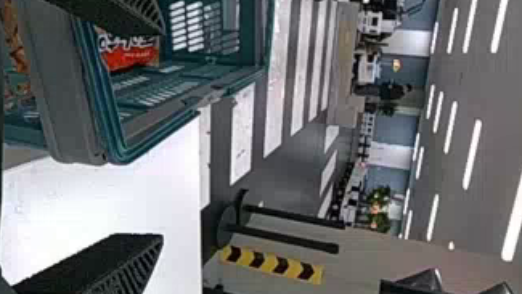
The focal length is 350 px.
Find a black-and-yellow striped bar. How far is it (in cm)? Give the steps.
Location: (267, 262)
Edge pixels: (222, 252), (321, 275)
Apparent size = √((321 − 222)² + (275 − 252)²) = 102 px
Physical size ≈ 76.8 cm
Distance = focal length × physical size / apparent size = 350 × 76.8 / 102 = 263.5 cm
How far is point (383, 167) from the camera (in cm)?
1339.7
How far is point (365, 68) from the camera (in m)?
8.94
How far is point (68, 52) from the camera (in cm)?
19.4
